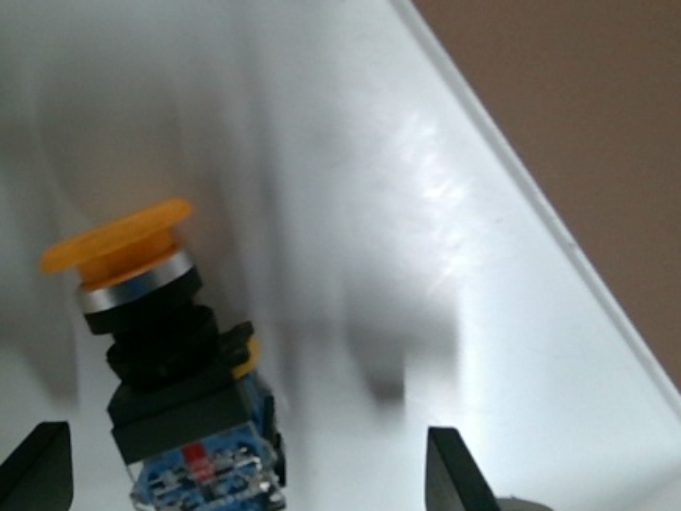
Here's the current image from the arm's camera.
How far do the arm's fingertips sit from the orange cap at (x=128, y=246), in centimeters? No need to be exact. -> 6
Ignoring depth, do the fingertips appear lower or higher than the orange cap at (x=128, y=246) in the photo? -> lower
